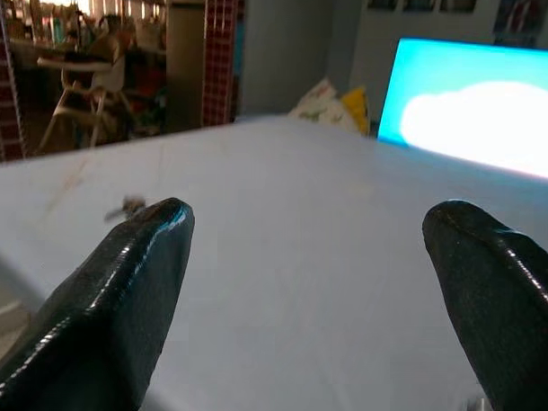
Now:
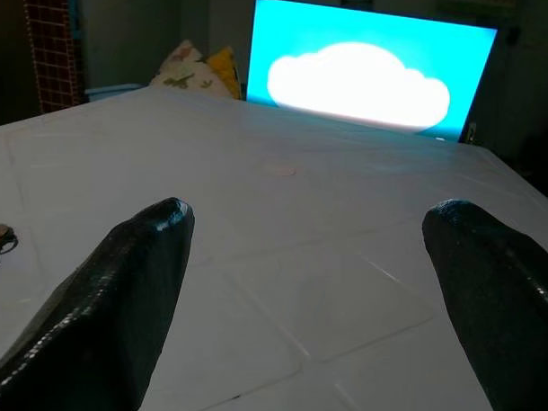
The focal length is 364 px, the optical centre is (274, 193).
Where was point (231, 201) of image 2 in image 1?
[300, 209]
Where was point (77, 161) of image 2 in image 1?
[199, 165]
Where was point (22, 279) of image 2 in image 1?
hidden
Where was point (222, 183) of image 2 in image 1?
[300, 196]
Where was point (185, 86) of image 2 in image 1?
[317, 120]
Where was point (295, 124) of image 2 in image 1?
[403, 159]
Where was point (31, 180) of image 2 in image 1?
[165, 174]
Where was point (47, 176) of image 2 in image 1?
[176, 173]
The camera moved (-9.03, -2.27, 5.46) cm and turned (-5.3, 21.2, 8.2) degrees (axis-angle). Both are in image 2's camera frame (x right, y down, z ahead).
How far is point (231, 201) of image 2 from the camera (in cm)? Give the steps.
Same point in image 1: (300, 209)
Lens distortion: small
Without the rotation = (300, 209) rotated by (5.3, -21.2, -8.2) degrees = (162, 181)
Parallax in x = 162 − 231 = -69 px
Pixels from centre = 162 − 274 = -112 px
Depth = (focal length × move right − pixels from centre × move ahead) / parallax = (364 × (-9.03) − (-112) × 5.46) / (-69) = (-3286.92 − (-611.52)) / (-69) = -2675.4 / (-69) = 38.8 cm
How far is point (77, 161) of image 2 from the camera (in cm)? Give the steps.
Same point in image 1: (199, 165)
Lens distortion: small
Without the rotation = (199, 165) rotated by (5.3, -21.2, -8.2) degrees = (31, 147)
Parallax in x = 31 − 77 = -46 px
Pixels from centre = 31 − 274 = -243 px
Depth = (focal length × move right − pixels from centre × move ahead) / parallax = (364 × (-9.03) − (-243) × 5.46) / (-46) = (-3286.92 − (-1326.78)) / (-46) = -1960.14 / (-46) = 42.6 cm
